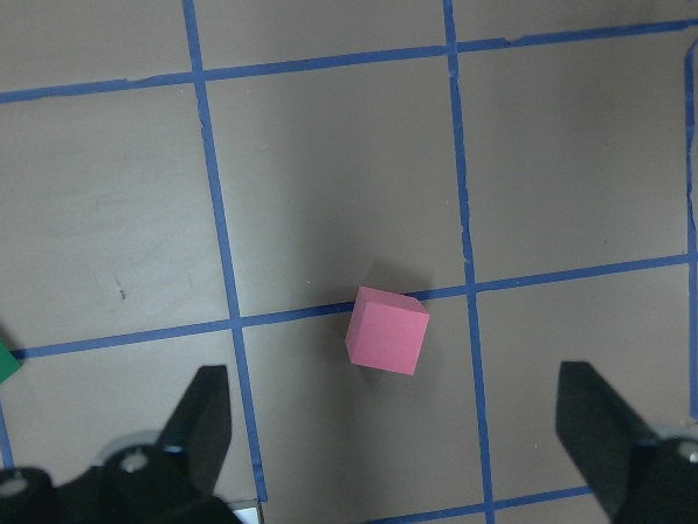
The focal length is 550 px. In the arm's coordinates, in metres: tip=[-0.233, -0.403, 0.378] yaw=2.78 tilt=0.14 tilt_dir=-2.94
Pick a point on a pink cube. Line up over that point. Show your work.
Pink cube: at (388, 322)
Spot straight below the gripper: (326, 231)
Gap right in the picture: about 0.050 m
Gap up in the picture: about -0.075 m
Picture right, in the arm's axes = (cos(yaw), sin(yaw)) = (cos(2.78), sin(2.78)) = (-0.935, 0.354)
Picture up, in the arm's axes = (-sin(yaw), cos(yaw)) = (-0.354, -0.935)
Move = gap right * picture right + gap up * picture up = 0.050 * (-0.935, 0.354) + (-0.075) * (-0.354, -0.935) = (-0.020, 0.088) m
New position = tip + move = (-0.233, -0.403) + (-0.020, 0.088) = (-0.253, -0.315) m
Distance to move = sqrt((-0.020)^2 + 0.088^2) = 0.090 m
Already lined up (within 0.02 m)? 0.090 >= 0.02, so no
